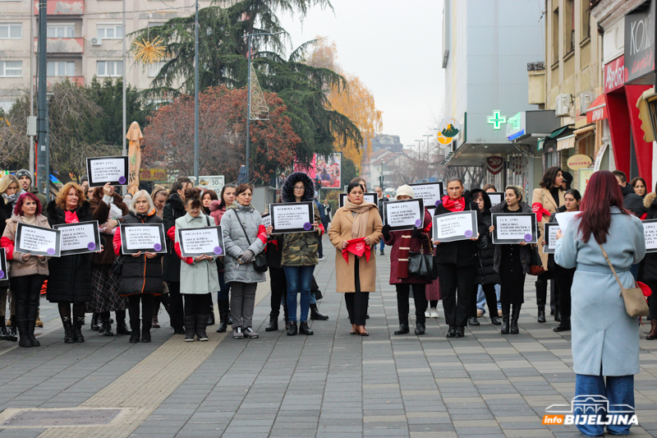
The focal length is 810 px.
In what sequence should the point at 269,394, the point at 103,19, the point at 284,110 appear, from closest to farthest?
the point at 269,394
the point at 284,110
the point at 103,19

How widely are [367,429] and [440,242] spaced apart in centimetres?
425

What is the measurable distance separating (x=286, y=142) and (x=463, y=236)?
33.8 metres

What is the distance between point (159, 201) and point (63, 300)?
199 centimetres

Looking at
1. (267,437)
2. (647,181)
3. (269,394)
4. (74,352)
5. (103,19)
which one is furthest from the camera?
(103,19)

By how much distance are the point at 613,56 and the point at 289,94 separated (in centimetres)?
2779

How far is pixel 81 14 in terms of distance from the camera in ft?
228

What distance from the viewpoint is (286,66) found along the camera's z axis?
43.6 metres

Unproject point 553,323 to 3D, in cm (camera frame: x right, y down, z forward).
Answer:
(302, 140, 1084)

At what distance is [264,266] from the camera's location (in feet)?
32.2

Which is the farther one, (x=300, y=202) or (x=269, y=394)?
(x=300, y=202)

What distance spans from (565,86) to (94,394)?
18.6 m

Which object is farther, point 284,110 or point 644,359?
point 284,110

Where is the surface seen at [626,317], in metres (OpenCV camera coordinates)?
(1.95, 0.64, 5.28)

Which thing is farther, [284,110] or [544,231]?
[284,110]

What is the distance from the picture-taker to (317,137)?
4491cm

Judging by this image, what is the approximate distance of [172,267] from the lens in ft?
32.3

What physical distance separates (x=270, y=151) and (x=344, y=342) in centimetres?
3375

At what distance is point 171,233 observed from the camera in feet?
32.5

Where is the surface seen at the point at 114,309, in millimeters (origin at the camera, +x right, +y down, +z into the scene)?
(-2655, 1121, 10016)

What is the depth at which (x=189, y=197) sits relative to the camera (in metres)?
9.84

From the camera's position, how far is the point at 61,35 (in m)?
70.4

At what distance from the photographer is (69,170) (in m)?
45.8
